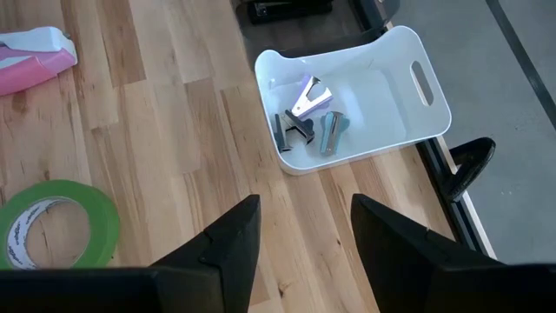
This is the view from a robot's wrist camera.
The image puts the white bin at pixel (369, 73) at a depth of 392 mm.
The side-to-side move that centers the gripper on the white bin is 110 mm to the right.
The horizontal offset in the image from the tool tip to the green tape roll is 267 mm to the left.
To be aimed dead at the white bin, I should move in my camera view up.
The gripper's remaining advance to be level with the green tape roll is 177 mm.
